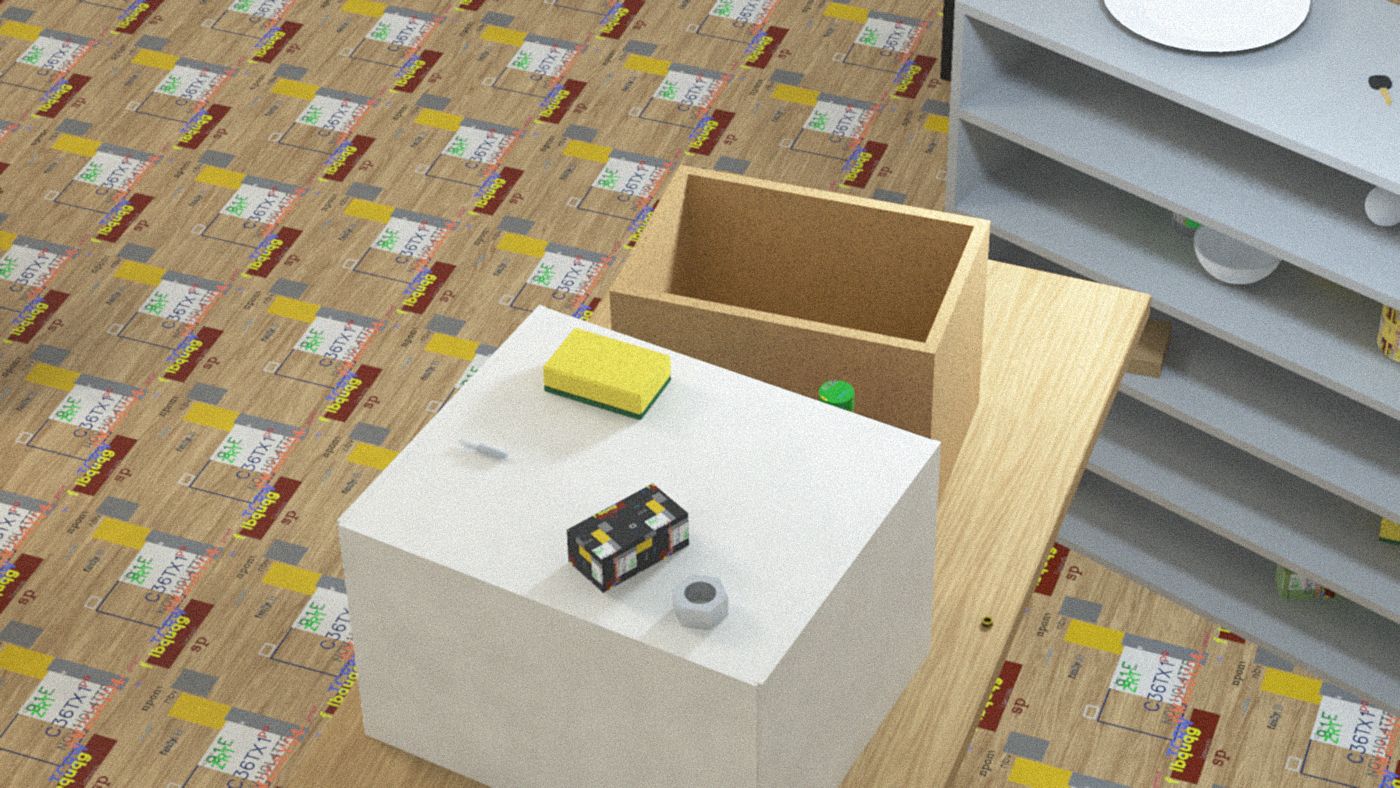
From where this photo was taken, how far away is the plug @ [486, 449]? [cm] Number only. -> 242
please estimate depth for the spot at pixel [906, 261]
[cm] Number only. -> 275
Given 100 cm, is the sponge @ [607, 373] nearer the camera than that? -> nope
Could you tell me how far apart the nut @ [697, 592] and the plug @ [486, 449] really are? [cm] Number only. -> 25
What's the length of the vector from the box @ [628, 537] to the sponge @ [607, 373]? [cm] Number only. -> 21
